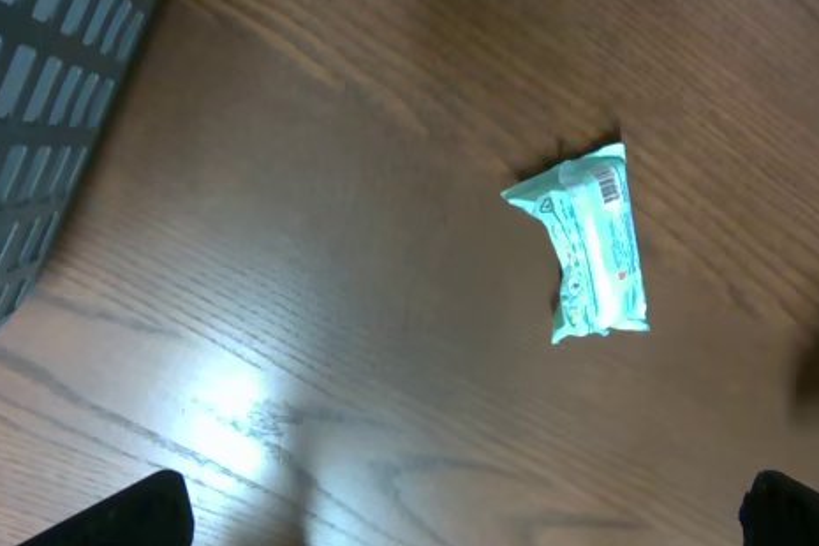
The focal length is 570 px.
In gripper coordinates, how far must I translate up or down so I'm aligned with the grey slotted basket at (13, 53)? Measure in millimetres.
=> 64 mm up.
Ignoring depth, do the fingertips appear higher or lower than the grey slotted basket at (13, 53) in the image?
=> Lower.
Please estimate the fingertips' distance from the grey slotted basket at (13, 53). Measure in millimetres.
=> 214 mm.
